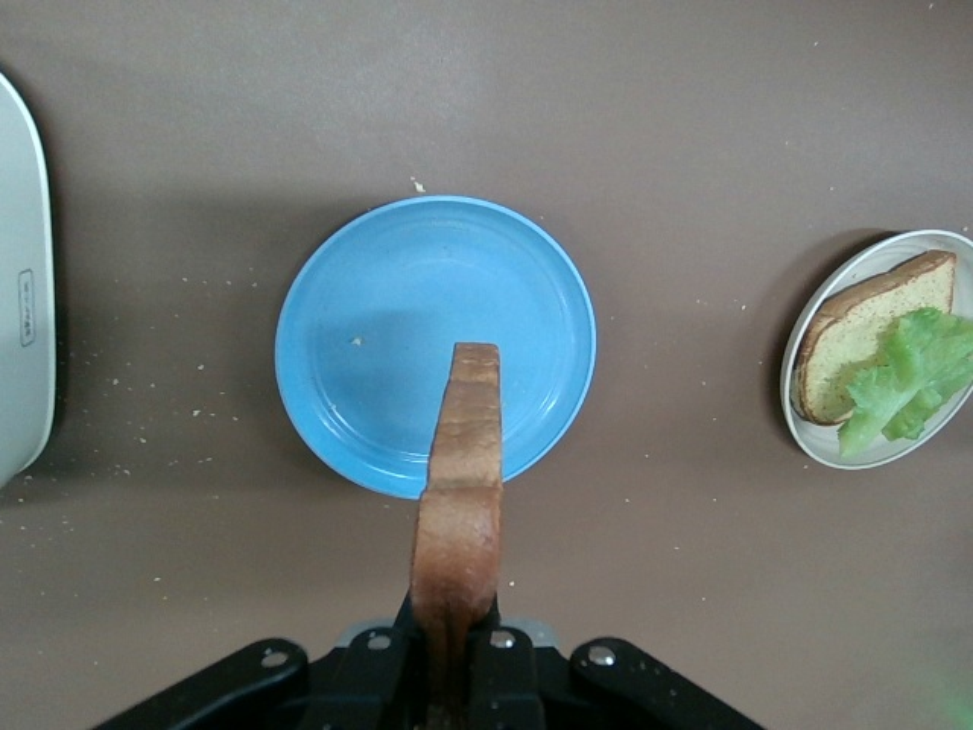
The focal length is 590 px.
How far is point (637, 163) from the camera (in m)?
0.374
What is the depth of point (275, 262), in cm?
34.2
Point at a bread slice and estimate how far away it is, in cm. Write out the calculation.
Position in the image: (843, 335)
Edge pixels: (794, 404), (940, 251)
Span in the image = √((940 - 794)² + (404 - 251)²) = 211 px
Actual span ≈ 15.5 cm
Depth = focal length × actual span / span in the image = 590 × 15.5 / 211 = 43.3 cm
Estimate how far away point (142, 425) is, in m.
0.356
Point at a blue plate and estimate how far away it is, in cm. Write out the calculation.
Position in the image: (423, 274)
Edge pixels: (277, 376), (592, 311)
Span in the image = √((592 - 277)² + (376 - 311)²) = 322 px
Actual span ≈ 19.6 cm
Depth = focal length × actual span / span in the image = 590 × 19.6 / 322 = 35.9 cm
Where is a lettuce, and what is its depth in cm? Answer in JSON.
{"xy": [923, 361], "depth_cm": 44.4}
